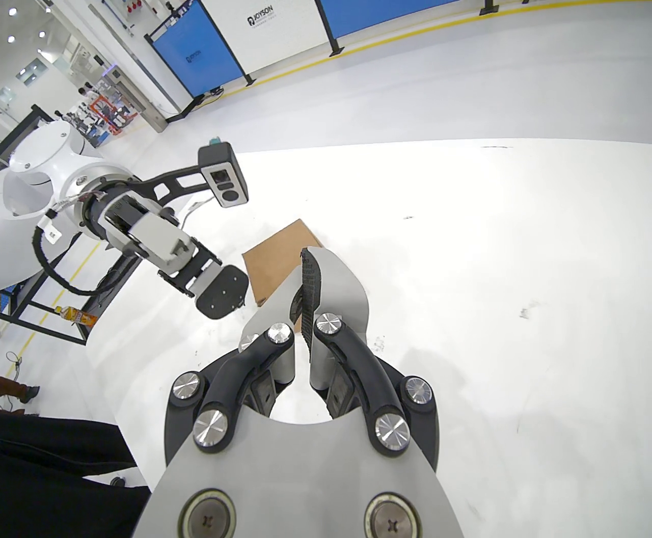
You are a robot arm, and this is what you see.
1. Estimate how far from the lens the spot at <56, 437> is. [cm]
61
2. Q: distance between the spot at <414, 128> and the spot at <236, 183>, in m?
1.52
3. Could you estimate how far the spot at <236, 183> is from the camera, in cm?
26
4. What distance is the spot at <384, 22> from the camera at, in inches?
91
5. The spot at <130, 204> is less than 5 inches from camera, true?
no
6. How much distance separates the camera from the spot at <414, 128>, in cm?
141
